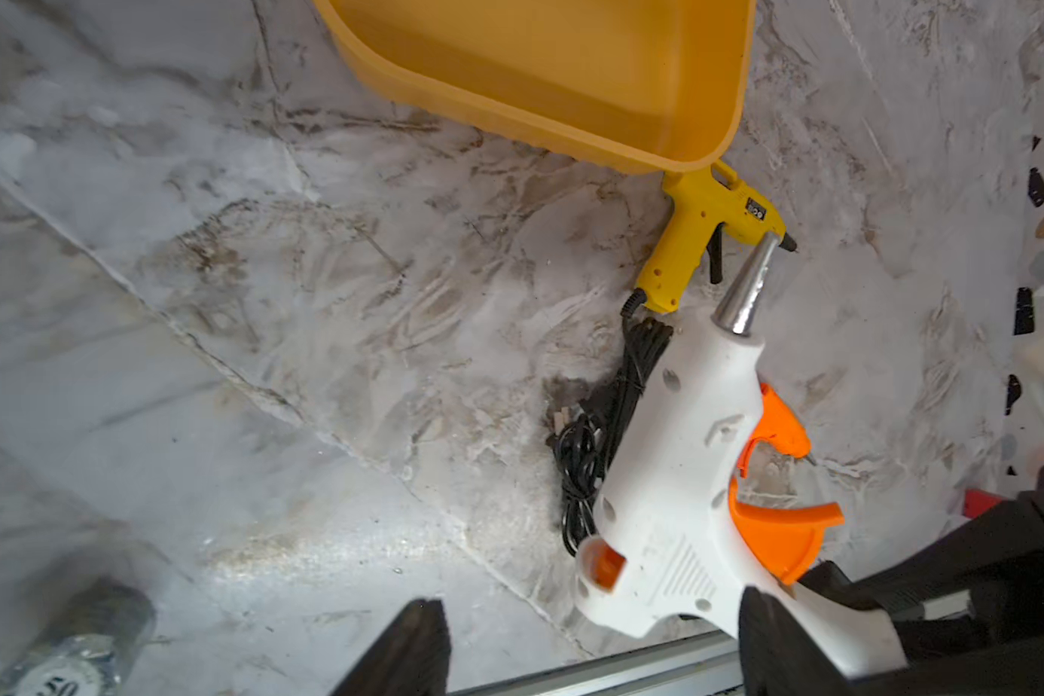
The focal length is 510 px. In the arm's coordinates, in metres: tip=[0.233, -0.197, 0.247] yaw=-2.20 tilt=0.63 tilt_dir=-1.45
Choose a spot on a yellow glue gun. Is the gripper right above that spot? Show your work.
Yellow glue gun: pixel (717, 205)
Spot straight below the gripper: (408, 406)
Error right in the image ≈ 0.208 m
Error up in the image ≈ 0.123 m
Image right, in the arm's axes = (cos(yaw), sin(yaw)) = (cos(-2.20), sin(-2.20)) = (-0.589, -0.808)
Image up, in the arm's axes = (-sin(yaw), cos(yaw)) = (0.808, -0.589)
Move = error right · image right + error up · image up = 0.208 · (-0.589, -0.808) + 0.123 · (0.808, -0.589) = (-0.023, -0.241) m
New position = tip + move = (0.233, -0.197) + (-0.023, -0.241) = (0.210, -0.438) m
Length of the move = √((-0.023)² + (-0.241)²) = 0.242 m
Lined up (within 0.02 m)? 0.242 ≥ 0.02, so no
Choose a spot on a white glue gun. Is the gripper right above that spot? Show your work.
White glue gun: pixel (672, 559)
Spot straight below the gripper: (408, 406)
Error right in the image ≈ 0.044 m
Error up in the image ≈ -0.013 m
Image right, in the arm's axes = (cos(yaw), sin(yaw)) = (cos(-2.20), sin(-2.20)) = (-0.589, -0.808)
Image up, in the arm's axes = (-sin(yaw), cos(yaw)) = (0.808, -0.589)
Move = error right · image right + error up · image up = 0.044 · (-0.589, -0.808) + (-0.013) · (0.808, -0.589) = (-0.036, -0.028) m
New position = tip + move = (0.233, -0.197) + (-0.036, -0.028) = (0.197, -0.225) m
Length of the move = √((-0.036)² + (-0.028)²) = 0.046 m
Lined up (within 0.02 m)? 0.046 ≥ 0.02, so no
